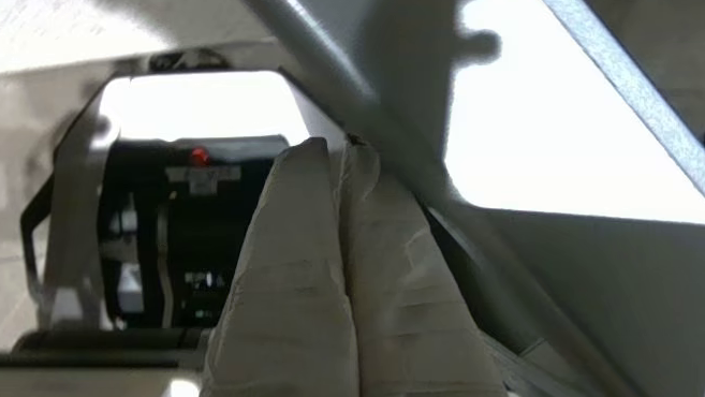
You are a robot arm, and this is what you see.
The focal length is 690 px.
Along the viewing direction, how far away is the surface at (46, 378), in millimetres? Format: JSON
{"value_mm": 452}
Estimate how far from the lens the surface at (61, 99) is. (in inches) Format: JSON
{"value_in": 45.0}
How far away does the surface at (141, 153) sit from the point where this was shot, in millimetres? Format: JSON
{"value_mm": 954}
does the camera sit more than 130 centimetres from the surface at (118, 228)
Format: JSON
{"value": false}
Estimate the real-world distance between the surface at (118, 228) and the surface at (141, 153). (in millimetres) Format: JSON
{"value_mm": 123}
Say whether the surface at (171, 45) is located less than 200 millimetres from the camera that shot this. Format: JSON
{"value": false}
